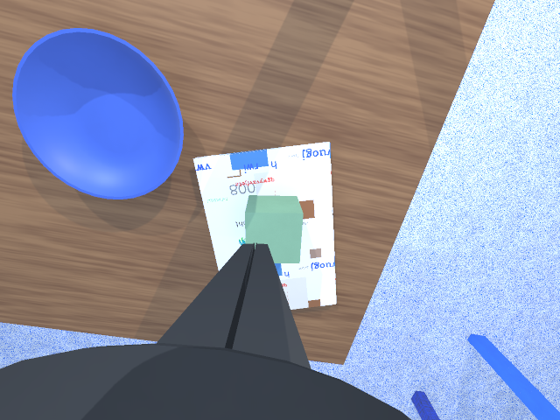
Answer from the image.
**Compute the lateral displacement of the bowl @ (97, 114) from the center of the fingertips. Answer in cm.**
18.1cm to the left

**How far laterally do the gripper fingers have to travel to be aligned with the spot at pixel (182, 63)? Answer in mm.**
89mm to the left

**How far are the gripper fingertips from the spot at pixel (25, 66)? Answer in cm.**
around 27.9cm

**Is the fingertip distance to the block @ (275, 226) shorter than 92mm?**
nope

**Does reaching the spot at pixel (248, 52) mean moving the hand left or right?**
left

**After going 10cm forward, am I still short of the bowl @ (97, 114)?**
yep

